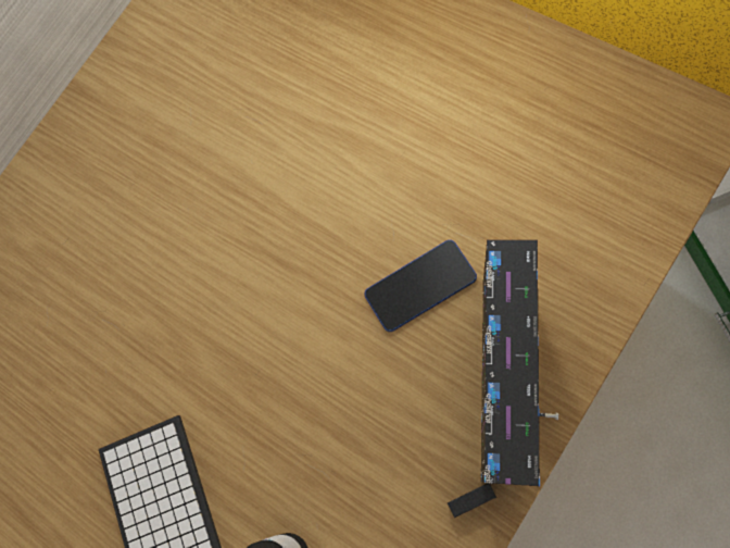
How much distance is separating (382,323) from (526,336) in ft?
0.868

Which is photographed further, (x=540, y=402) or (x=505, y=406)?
(x=540, y=402)

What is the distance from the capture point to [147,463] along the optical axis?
3.365 ft

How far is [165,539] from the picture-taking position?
3.260 ft

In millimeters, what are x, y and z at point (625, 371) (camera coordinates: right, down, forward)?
(640, 239, 1808)

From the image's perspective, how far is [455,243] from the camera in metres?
1.064

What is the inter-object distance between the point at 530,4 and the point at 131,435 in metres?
0.897

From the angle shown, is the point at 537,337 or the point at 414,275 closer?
the point at 537,337

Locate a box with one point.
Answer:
(511, 364)

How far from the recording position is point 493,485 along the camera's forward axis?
97.4 centimetres

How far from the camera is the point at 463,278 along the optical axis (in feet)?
3.433

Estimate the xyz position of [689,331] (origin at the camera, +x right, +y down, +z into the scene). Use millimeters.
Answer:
(797, 140, 1814)

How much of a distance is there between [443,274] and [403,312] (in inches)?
3.17

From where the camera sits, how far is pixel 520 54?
113.8 centimetres

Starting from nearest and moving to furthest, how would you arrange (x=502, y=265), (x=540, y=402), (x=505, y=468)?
(x=505, y=468) < (x=502, y=265) < (x=540, y=402)

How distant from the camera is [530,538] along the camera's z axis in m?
1.733

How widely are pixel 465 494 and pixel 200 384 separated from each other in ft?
1.349

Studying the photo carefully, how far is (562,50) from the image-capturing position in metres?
1.131

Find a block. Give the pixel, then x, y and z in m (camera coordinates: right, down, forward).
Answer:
[472, 500], at (0.140, 0.296, 0.951)

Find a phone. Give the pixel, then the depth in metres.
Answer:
(420,285), 1.052 metres
